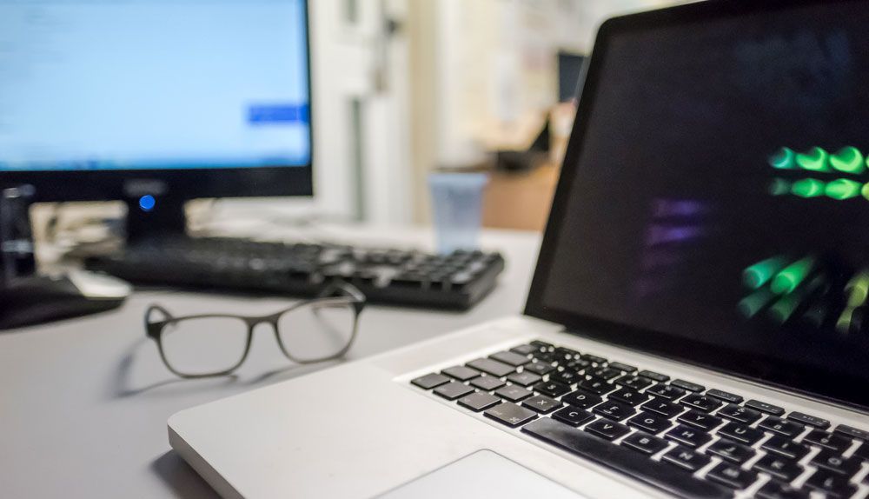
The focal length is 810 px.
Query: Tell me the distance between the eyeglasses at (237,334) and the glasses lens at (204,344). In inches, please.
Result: Somewhere around 1.0 in.
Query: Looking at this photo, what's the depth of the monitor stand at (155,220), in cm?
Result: I'd say 80.6 cm.
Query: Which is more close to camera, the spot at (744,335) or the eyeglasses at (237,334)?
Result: The nearer one is the spot at (744,335).
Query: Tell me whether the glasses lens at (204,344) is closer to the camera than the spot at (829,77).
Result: no
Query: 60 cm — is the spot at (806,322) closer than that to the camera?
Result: yes
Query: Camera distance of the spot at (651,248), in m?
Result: That's 0.481 m.
